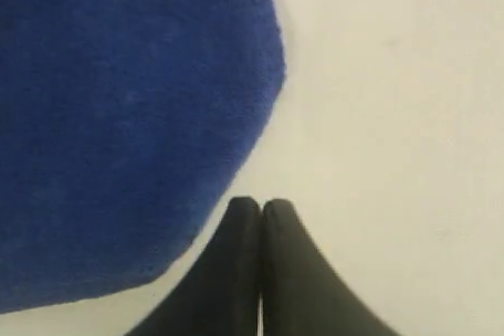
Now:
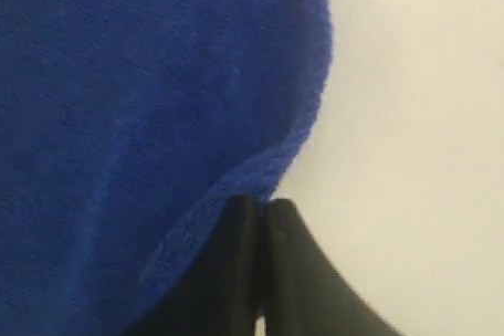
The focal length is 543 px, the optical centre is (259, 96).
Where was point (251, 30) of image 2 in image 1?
out of view
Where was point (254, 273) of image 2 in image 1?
on the gripper
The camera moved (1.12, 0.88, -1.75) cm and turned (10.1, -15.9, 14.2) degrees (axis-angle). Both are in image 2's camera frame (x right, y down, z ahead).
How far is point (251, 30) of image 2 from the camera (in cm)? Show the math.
Same point in image 1: out of view, so can't triangulate
Estimated depth ≈ 16.6 cm
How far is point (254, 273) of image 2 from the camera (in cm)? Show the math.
Same point in image 1: it moves with the camera, so can't triangulate
Estimated depth ≈ 9.7 cm
